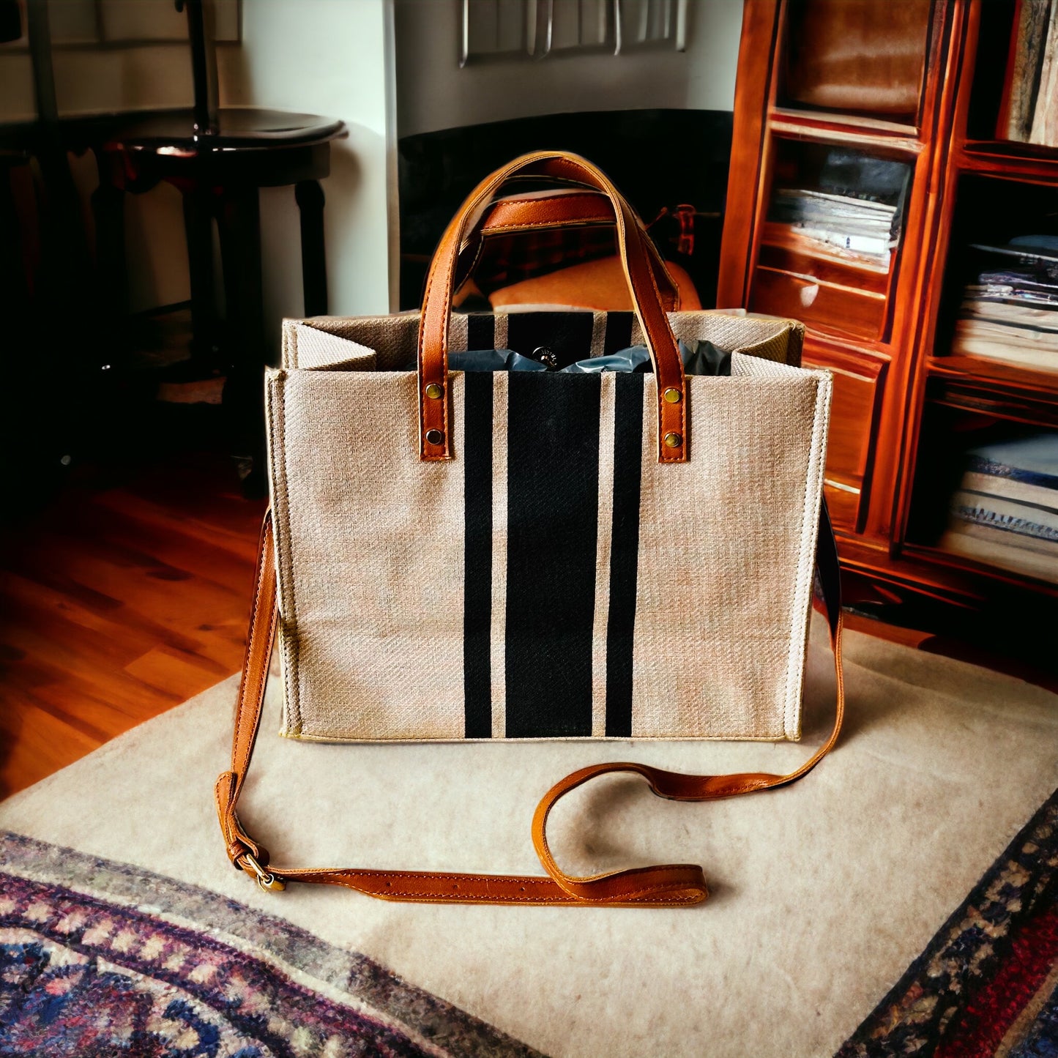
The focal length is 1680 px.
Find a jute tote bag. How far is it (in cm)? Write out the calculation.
Pixel: (539, 544)
Edges: (216, 793), (798, 348)
Size in pixels = √((798 - 216)² + (793 - 348)²) = 733 px
Real size ≈ 43.0 cm
Distance = focal length · real size / size in pixels = 1680 · 43.0 / 733 = 98.6 cm
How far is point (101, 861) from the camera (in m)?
0.945
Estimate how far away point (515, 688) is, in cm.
101.8
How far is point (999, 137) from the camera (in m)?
1.163
